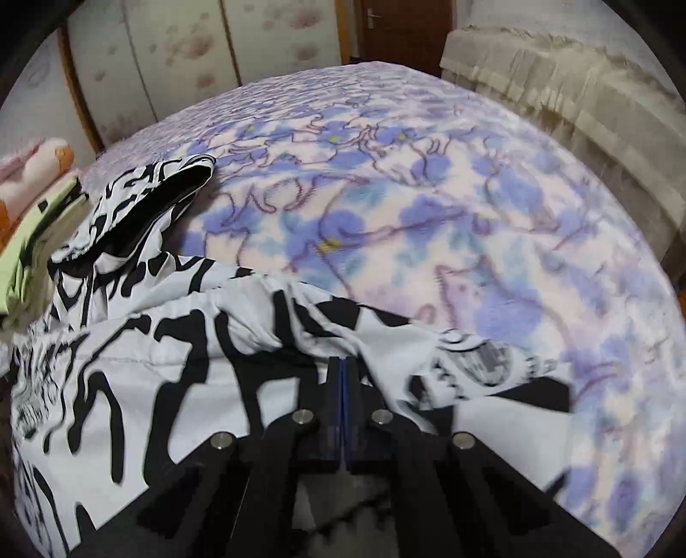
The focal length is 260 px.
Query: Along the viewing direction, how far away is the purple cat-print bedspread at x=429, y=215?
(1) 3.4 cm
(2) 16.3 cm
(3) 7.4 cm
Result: 2
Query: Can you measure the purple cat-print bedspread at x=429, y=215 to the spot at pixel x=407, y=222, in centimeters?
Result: 1.7 cm.
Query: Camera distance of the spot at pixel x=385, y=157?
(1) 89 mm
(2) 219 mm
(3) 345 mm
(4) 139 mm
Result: 2
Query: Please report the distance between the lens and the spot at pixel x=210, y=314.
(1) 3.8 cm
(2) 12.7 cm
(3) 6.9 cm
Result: 2
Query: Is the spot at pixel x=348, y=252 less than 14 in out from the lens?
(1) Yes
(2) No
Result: 1
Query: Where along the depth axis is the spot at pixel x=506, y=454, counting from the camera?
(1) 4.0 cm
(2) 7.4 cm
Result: 2
